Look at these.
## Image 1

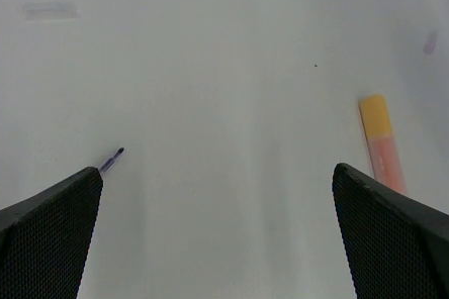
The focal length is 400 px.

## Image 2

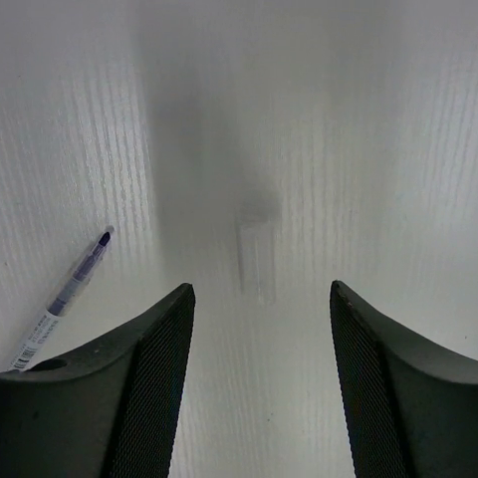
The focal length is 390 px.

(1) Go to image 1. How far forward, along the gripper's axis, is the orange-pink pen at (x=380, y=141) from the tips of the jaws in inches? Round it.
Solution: Looks like 6 inches.
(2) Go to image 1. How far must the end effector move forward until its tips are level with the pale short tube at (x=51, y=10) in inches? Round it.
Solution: Looks like 9 inches.
